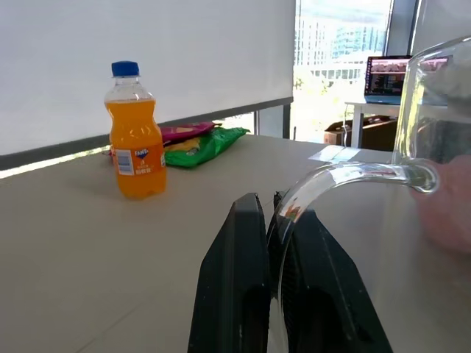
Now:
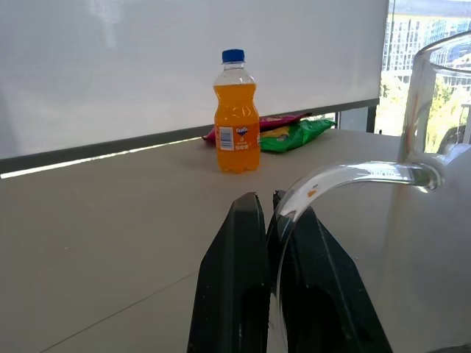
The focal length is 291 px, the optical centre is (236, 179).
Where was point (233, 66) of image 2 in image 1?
[126, 81]
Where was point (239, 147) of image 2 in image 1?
[140, 171]
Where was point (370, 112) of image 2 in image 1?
[285, 110]
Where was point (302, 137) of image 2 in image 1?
[214, 149]
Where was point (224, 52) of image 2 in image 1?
[113, 64]
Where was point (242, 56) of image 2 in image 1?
[136, 69]
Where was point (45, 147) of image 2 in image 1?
out of view
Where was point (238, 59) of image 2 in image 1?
[132, 73]
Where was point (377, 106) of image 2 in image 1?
[291, 104]
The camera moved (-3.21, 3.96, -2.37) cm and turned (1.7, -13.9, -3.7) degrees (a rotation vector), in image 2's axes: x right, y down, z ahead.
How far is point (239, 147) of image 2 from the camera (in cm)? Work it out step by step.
Same point in image 1: (140, 171)
Lens distortion: small
Corrected for the turn = (140, 171) rotated by (-1.7, 13.9, 3.7) degrees = (214, 176)
Disparity in y = 176 − 147 = 29 px
Pixels from centre = 176 − 179 = -3 px
Depth = (focal length × move down − pixels from centre × move ahead) ÷ disparity = (291 × 3.96 − (-3) × (-2.37)) ÷ 29 = (1152.36 − 7.11) ÷ 29 = 1145.25 ÷ 29 = 39.5 cm
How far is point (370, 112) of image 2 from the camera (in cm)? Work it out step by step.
Same point in image 1: (285, 110)
Lens distortion: small
Corrected for the turn = (285, 110) rotated by (-1.7, 13.9, 3.7) degrees = (366, 120)
Disparity in y = 120 − 112 = 8 px, too small to triangulate
Depth by eye ≈ 116.6 cm
